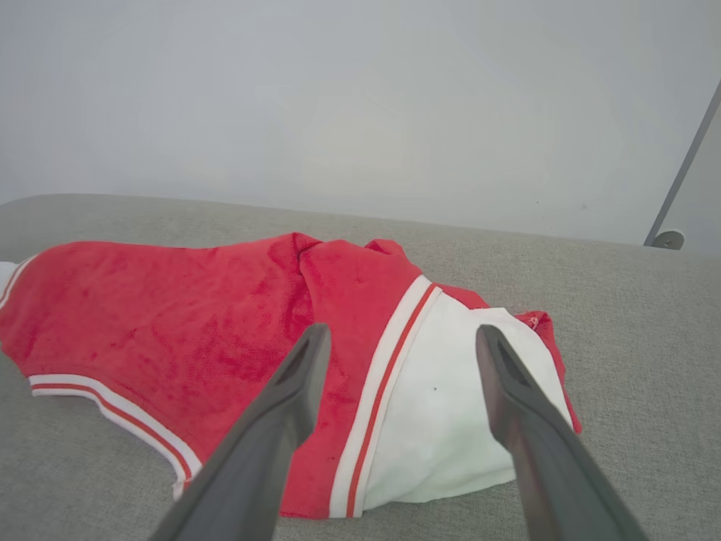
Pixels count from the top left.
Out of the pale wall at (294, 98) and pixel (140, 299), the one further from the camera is the pale wall at (294, 98).
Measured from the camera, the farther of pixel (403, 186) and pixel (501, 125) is pixel (403, 186).
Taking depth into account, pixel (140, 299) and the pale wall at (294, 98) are 0.36 m apart.
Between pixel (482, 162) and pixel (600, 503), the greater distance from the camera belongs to pixel (482, 162).
